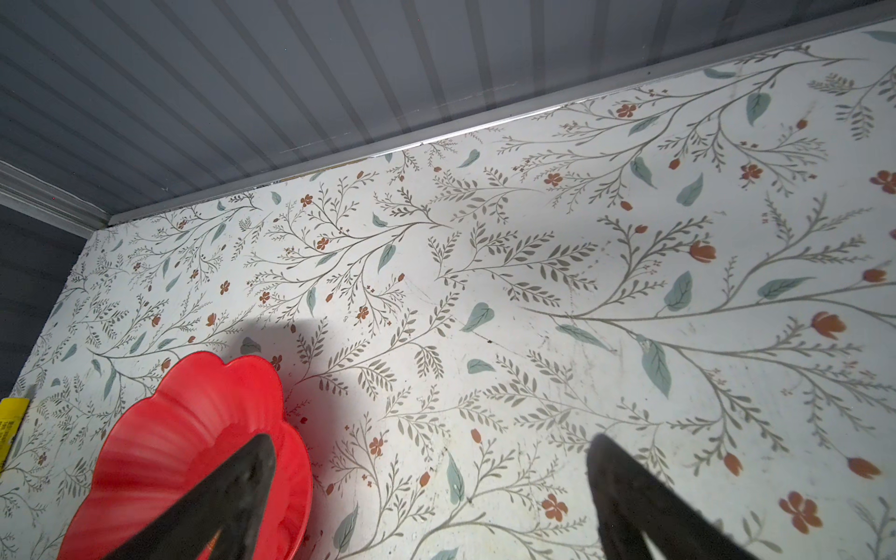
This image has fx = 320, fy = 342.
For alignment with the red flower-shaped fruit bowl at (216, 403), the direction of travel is left.
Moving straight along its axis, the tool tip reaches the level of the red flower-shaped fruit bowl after 16.2 cm.
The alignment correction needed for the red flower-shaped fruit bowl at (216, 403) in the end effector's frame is 20.8 cm left and 15.9 cm down.
